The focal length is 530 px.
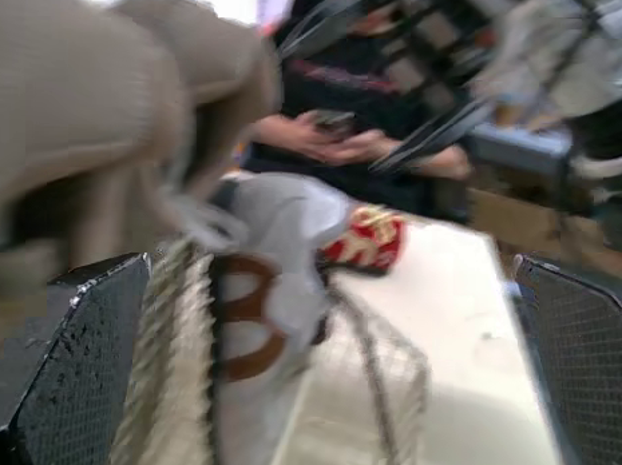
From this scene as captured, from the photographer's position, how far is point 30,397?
0.188ft

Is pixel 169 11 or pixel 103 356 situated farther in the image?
pixel 169 11

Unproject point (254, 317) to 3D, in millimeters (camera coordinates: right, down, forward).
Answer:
(-26, 39, 244)

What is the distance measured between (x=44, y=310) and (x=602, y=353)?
0.256ft

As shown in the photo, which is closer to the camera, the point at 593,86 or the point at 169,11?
the point at 169,11

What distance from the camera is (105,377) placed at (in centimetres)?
7.9

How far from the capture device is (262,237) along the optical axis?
239 millimetres

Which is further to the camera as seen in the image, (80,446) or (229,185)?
(229,185)

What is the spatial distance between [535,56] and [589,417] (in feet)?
0.918

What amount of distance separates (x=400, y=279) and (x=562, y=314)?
0.542 metres

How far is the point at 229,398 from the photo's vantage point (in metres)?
0.257

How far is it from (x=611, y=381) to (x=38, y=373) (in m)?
0.075

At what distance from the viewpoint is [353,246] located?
621 mm

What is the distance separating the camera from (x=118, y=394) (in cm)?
8.5

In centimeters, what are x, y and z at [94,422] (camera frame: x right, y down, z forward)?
(-3.1, 2.8, 7.4)

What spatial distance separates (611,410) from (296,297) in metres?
0.173

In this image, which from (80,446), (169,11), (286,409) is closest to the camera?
(80,446)

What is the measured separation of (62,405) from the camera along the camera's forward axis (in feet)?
0.212

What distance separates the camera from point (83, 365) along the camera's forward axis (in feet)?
0.233

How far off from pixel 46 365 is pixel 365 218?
0.571 metres

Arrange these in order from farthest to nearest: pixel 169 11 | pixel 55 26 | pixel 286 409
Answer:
pixel 286 409
pixel 169 11
pixel 55 26

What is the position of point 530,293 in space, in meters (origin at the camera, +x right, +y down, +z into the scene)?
(0.040, 0.011, 0.099)

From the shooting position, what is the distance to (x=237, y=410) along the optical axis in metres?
0.259
